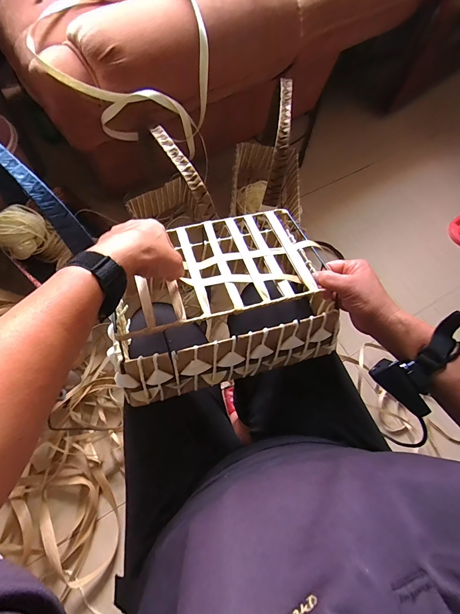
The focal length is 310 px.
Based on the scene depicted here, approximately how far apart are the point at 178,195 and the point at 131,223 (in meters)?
0.818

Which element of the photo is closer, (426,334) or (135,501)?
(426,334)

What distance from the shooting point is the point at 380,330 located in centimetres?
39.8

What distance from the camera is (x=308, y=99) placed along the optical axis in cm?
141.5

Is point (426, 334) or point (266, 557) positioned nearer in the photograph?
point (266, 557)

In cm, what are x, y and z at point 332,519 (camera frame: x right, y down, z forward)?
(7.4, 15.4, 23.0)

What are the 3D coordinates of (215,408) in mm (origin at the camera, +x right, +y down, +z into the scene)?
(-24, 169, 523)

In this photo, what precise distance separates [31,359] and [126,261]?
115 millimetres

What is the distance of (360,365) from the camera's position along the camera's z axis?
35.47 inches

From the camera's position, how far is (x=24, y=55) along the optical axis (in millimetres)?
761

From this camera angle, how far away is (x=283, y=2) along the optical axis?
84.3 centimetres

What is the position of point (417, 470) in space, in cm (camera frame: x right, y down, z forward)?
(15.9, 13.9, 27.0)

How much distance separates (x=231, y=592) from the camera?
0.180 m

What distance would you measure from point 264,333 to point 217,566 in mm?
268

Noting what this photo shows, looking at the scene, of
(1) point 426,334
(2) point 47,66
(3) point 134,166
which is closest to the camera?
(1) point 426,334

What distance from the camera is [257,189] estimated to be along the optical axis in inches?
42.79

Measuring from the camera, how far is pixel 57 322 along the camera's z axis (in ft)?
0.765

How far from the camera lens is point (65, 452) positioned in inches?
30.63

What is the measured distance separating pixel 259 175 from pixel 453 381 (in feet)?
3.574

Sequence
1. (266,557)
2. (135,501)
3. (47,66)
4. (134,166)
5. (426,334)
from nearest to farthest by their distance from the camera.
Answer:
(266,557), (426,334), (135,501), (47,66), (134,166)

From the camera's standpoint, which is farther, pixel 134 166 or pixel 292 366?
pixel 134 166

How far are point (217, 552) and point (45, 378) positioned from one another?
16.4 centimetres

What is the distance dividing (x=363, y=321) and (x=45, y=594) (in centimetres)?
38.7
